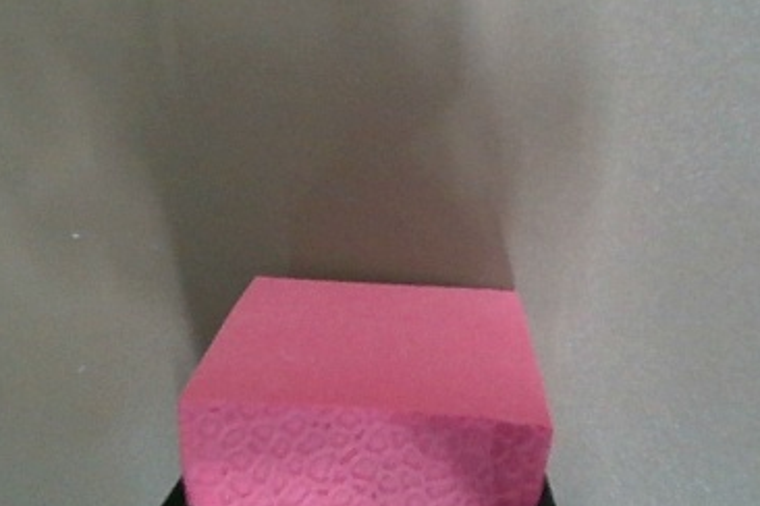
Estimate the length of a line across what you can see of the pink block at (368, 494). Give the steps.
Real span: about 5.6 cm
Edge pixels: (187, 494), (538, 494)
Span in the image = 538 - 187 = 351 px
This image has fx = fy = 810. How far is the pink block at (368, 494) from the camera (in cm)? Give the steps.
Depth = focal length * real span / span in the image = 810 * 5.6 / 351 = 12.9 cm
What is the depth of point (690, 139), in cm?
16.1
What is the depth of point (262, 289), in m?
0.171
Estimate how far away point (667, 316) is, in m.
0.175
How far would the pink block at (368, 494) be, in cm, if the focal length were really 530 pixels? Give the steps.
Depth = focal length * real span / span in the image = 530 * 5.6 / 351 = 8.5 cm
